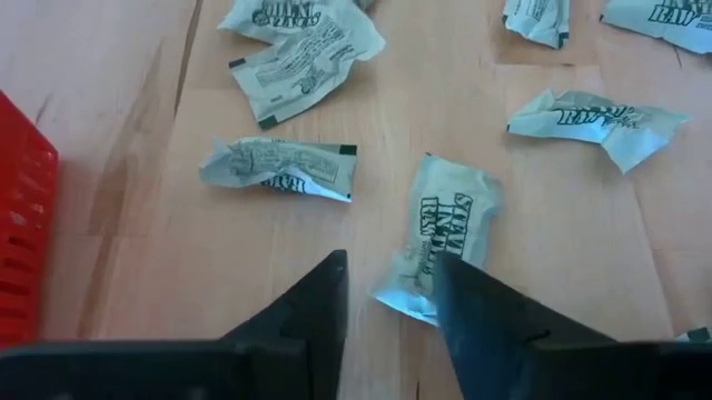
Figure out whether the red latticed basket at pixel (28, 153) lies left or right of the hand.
left
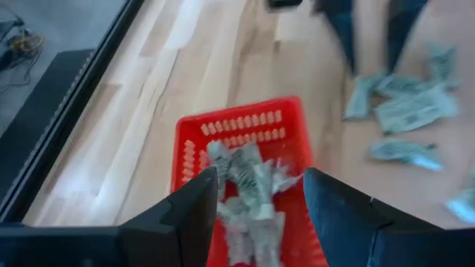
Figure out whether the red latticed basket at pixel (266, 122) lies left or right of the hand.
right
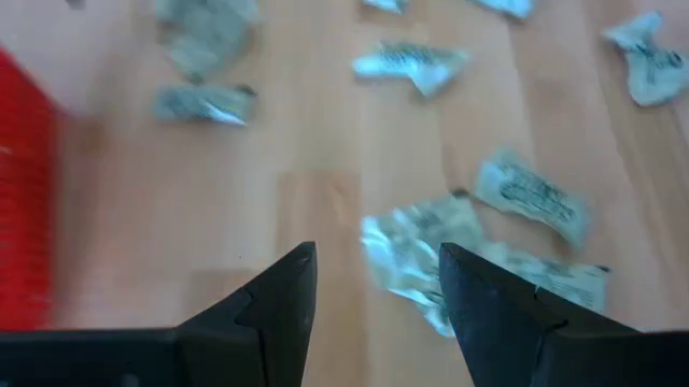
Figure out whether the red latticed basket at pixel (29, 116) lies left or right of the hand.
left
